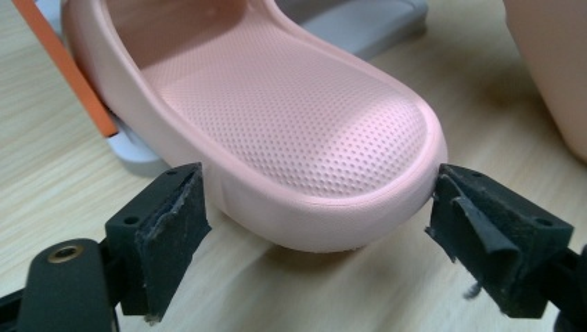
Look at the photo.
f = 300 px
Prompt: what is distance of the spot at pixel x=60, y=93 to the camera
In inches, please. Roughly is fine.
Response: 8

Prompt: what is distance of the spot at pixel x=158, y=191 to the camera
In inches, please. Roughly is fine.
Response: 3

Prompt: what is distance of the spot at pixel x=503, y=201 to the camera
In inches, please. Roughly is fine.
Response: 3

